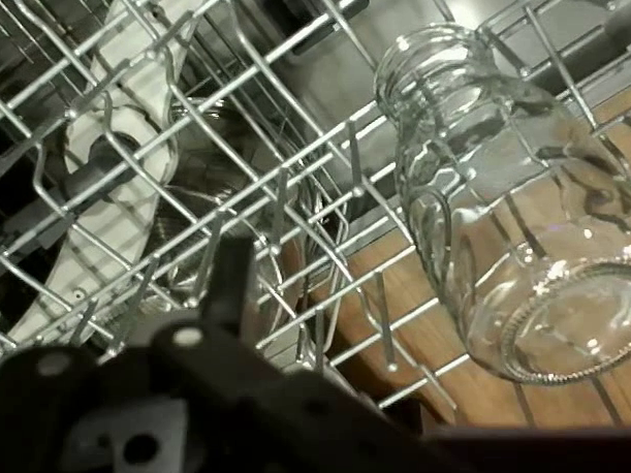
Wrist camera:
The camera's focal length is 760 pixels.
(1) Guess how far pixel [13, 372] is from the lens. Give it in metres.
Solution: 0.107 m.
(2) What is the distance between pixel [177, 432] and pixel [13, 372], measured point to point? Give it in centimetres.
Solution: 2.5 cm.
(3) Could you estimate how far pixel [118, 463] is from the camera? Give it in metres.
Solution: 0.115 m.
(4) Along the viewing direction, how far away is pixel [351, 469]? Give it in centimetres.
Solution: 8.4 cm.
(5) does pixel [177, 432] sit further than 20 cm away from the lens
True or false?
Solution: False.
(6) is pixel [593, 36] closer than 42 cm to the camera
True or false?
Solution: False.
